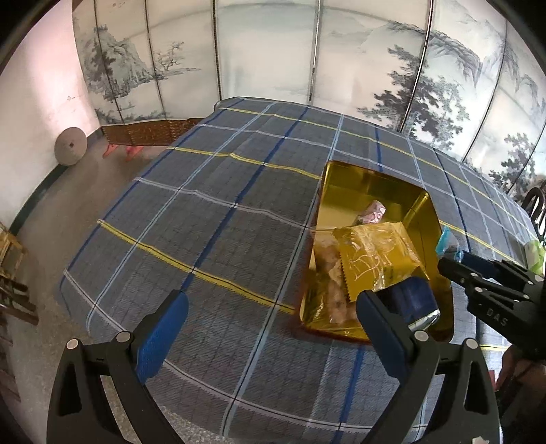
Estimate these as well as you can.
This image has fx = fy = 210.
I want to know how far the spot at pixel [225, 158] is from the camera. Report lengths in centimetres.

36.0

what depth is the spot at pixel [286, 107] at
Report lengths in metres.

0.522

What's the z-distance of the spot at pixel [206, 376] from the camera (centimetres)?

16.0

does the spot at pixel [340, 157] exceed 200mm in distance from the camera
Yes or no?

yes

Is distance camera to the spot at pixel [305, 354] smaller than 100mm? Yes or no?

no

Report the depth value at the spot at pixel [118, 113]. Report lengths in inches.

46.4

